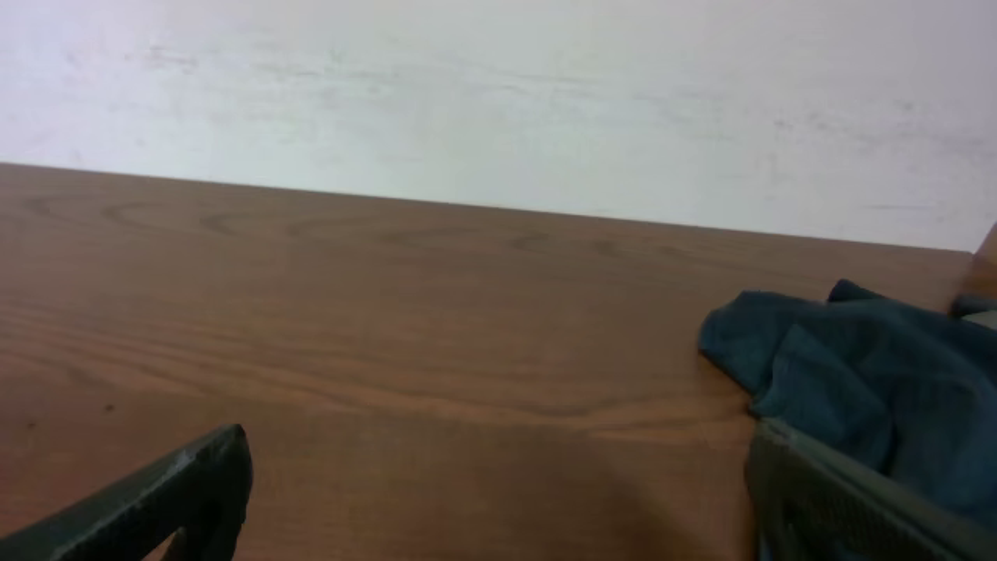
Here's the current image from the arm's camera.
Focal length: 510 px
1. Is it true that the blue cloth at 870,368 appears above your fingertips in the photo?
Yes.
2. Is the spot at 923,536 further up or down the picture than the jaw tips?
Down.
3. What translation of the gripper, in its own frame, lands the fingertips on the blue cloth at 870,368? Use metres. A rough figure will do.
Right by 0.22 m; down by 0.10 m; forward by 0.18 m.
